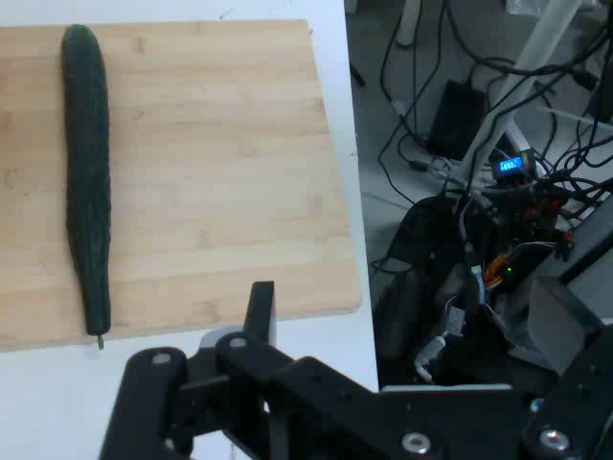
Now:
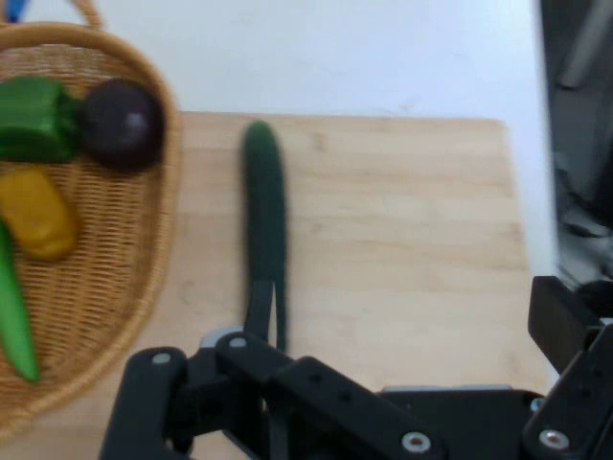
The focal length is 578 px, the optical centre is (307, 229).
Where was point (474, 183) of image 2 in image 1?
[281, 70]
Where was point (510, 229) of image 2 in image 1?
[312, 103]
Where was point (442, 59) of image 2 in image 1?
out of view
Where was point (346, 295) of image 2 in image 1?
[169, 168]
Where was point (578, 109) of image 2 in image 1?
[414, 64]
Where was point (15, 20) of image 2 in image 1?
out of view
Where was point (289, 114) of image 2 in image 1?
[107, 23]
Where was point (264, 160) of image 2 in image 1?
[78, 53]
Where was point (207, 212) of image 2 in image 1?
[28, 109]
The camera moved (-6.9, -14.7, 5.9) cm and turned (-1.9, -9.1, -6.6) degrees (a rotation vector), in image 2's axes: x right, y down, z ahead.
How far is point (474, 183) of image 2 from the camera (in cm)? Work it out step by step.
Match in image 1: (281, 70)
Lens distortion: small
With the camera's turn undone = (281, 70) rotated by (1.9, 9.1, 6.6) degrees = (393, 51)
Shift in y = 51 − 183 = -132 px
Pixels from centre = 51 − 229 = -178 px
Depth = (focal length × move down − pixels from centre × move ahead) ÷ shift = (578 × (-14.7) − (-178) × 5.9) ÷ (-132) = (-8496.6 − (-1050.2)) ÷ (-132) = -7446.4 ÷ (-132) = 56.4 cm
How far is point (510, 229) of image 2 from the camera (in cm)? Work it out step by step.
Match in image 1: (312, 103)
Lens distortion: small
With the camera's turn undone = (312, 103) rotated by (1.9, 9.1, 6.6) degrees = (421, 87)
Shift in y = 87 − 229 = -142 px
Pixels from centre = 87 − 229 = -142 px
Depth = (focal length × move down − pixels from centre × move ahead) ÷ shift = (578 × (-14.7) − (-142) × 5.9) ÷ (-142) = (-8496.6 − (-837.8)) ÷ (-142) = -7658.8 ÷ (-142) = 53.9 cm
